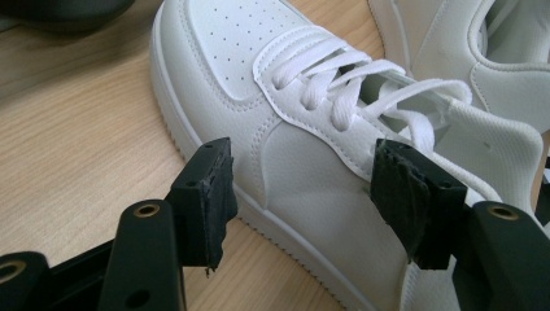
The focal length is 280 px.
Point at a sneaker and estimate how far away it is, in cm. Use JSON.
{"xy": [263, 82], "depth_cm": 12.6}
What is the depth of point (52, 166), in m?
0.141
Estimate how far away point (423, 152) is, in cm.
8.4
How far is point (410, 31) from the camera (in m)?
0.239
